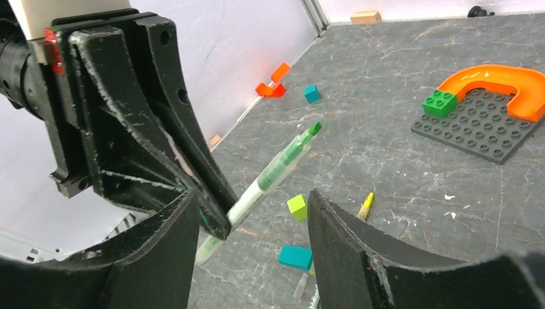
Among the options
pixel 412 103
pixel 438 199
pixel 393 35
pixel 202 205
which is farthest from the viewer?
pixel 393 35

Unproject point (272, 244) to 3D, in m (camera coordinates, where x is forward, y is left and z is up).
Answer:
(0.482, 0.000, -0.135)

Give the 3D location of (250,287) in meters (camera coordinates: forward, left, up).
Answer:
(0.452, 0.032, -0.189)

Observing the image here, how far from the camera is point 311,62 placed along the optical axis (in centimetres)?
78.0

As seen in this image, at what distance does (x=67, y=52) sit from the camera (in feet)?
0.451

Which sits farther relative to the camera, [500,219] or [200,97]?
[200,97]

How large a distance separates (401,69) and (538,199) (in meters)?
0.321

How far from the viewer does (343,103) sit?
2.018 ft

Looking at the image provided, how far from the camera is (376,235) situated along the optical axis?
9.1 centimetres

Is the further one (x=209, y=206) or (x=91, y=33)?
(x=209, y=206)

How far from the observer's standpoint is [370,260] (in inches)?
2.78

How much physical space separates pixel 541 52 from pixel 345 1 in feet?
1.521

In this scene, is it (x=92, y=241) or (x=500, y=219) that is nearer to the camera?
(x=500, y=219)

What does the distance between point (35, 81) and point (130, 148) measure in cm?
5.5

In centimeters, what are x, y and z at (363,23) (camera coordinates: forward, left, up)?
(79.4, -22.1, 31.9)

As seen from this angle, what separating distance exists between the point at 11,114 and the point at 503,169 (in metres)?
0.795

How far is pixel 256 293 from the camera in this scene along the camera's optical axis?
44.1 centimetres

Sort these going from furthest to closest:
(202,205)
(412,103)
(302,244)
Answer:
(412,103) > (302,244) > (202,205)

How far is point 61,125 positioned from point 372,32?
0.704 metres

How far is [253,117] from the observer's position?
2.469 feet

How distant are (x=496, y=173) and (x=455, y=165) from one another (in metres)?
0.044

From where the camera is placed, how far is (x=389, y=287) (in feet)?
0.190

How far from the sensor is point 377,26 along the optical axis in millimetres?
729
